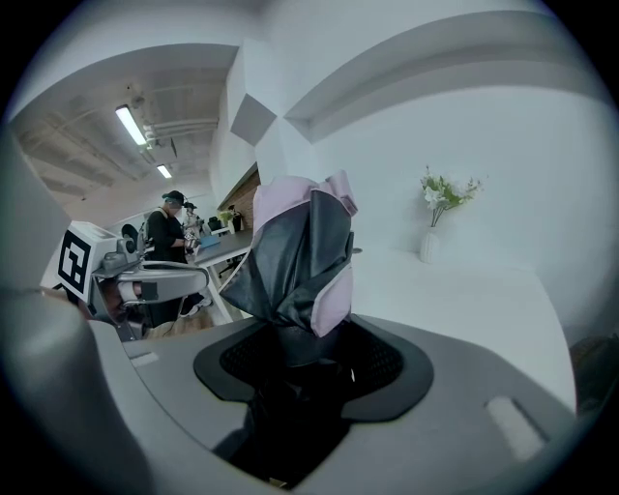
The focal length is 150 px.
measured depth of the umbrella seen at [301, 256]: 9.6 cm.
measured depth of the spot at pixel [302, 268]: 9.5 cm.
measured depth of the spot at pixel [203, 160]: 376.0 cm.
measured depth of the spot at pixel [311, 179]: 78.1 cm.
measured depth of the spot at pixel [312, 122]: 68.0 cm.
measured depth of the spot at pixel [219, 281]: 212.2 cm.
